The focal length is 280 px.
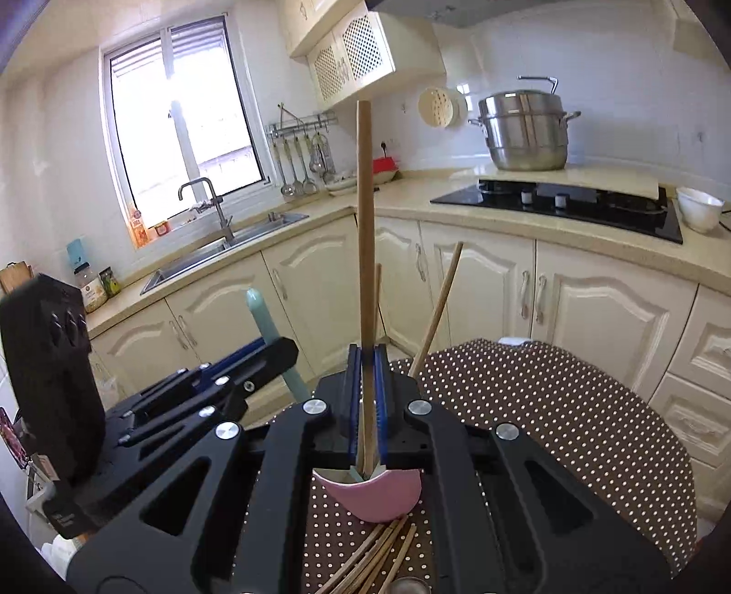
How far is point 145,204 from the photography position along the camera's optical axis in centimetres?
102.4

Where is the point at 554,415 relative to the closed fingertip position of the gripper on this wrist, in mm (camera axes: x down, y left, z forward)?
(93, -184, 83)

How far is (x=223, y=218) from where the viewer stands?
1135 millimetres

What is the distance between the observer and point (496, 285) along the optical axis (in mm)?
630

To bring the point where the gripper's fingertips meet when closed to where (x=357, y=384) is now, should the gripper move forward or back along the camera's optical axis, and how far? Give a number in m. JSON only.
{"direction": "back", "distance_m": 0.036}

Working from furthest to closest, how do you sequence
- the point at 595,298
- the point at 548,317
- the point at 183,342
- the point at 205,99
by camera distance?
the point at 205,99 > the point at 183,342 > the point at 548,317 > the point at 595,298

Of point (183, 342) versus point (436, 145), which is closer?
point (183, 342)

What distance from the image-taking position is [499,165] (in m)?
0.643

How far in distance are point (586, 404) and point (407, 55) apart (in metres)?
1.188

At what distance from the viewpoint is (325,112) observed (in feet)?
4.452

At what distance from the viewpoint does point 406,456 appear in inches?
2.53

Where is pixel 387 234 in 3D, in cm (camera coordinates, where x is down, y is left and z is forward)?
(-16.9, -6.8, 95.1)

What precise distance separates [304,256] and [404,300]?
15.93 inches

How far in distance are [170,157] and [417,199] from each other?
1.200 meters

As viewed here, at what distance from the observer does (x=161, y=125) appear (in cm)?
95.9

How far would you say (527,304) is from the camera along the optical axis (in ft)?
1.845

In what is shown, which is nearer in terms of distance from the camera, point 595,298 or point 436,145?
point 595,298

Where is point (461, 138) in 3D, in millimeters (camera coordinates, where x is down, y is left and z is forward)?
(-608, -394, 1024)

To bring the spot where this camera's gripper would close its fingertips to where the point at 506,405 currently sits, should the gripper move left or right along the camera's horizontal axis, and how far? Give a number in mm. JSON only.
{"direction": "right", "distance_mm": 142}

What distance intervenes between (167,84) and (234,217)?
872 millimetres

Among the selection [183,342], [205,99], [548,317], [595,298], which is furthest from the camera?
[205,99]

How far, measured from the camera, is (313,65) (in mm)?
1194

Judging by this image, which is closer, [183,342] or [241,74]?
[183,342]

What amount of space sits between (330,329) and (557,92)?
1255 millimetres

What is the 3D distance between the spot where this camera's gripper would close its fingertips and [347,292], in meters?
1.049

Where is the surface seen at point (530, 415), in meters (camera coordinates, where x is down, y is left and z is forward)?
(0.130, -0.162, 0.225)

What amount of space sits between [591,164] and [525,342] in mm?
719
